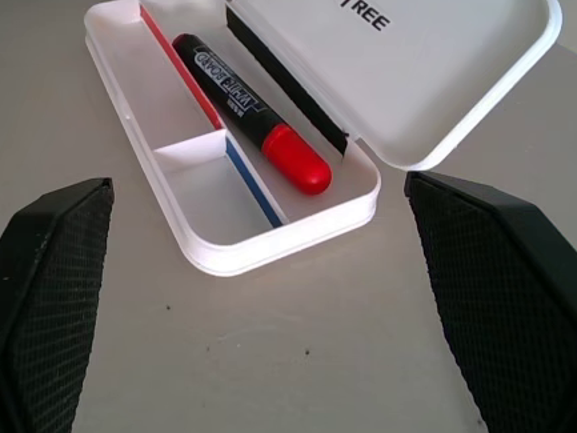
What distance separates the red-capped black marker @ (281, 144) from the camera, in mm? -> 234mm
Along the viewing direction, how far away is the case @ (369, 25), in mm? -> 246mm
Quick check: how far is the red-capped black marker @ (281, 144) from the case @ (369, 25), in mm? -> 71mm
